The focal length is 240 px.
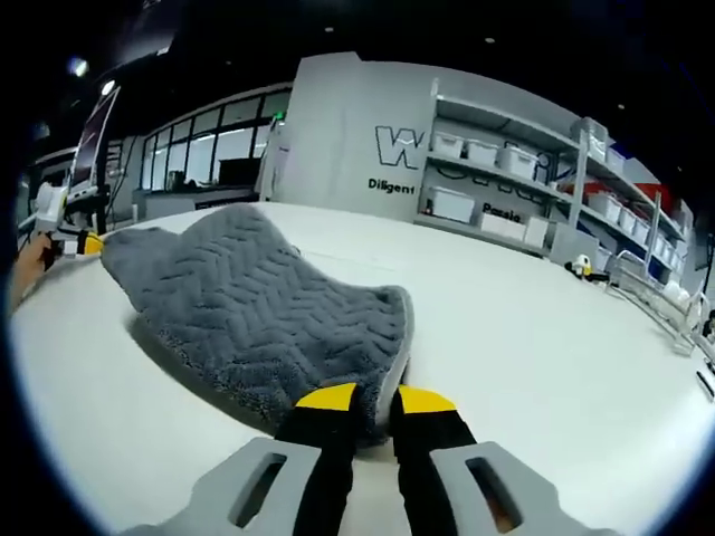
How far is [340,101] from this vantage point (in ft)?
7.014

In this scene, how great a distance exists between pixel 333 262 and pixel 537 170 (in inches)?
112.10

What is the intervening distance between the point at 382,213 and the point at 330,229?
6.895 ft

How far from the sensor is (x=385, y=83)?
201.9 centimetres

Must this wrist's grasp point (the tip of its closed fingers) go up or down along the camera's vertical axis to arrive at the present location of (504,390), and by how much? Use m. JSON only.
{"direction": "down", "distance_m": 0.026}

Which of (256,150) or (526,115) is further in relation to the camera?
(256,150)

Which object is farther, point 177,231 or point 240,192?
point 240,192

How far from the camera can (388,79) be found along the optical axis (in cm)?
199.8

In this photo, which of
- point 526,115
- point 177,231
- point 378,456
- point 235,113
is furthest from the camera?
point 235,113

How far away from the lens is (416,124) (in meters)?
2.157

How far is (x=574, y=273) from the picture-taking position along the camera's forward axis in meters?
0.698

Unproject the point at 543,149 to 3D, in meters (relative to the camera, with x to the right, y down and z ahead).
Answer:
(1.957, -1.476, 1.846)

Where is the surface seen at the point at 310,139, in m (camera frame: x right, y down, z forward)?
(-0.700, -1.605, 2.309)

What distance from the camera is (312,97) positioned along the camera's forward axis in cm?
211.7

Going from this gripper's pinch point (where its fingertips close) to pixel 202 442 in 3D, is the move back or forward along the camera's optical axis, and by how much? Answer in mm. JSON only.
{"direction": "back", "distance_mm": 57}

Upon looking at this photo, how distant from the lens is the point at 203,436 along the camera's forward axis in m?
0.075

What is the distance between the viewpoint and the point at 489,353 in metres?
0.184

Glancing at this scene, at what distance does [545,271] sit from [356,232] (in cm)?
58.5

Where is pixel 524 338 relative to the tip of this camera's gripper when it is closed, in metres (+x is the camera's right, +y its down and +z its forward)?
(0.154, 0.010, 0.084)

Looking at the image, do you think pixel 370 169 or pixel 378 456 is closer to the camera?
pixel 378 456

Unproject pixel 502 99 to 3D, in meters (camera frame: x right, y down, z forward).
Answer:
(1.503, -2.056, 1.811)

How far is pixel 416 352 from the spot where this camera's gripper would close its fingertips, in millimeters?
52

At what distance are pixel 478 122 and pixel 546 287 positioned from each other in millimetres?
2259

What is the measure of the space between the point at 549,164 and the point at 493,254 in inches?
96.24

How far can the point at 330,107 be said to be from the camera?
2.169m

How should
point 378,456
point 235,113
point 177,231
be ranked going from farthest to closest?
point 235,113 > point 177,231 > point 378,456

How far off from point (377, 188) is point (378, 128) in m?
0.703
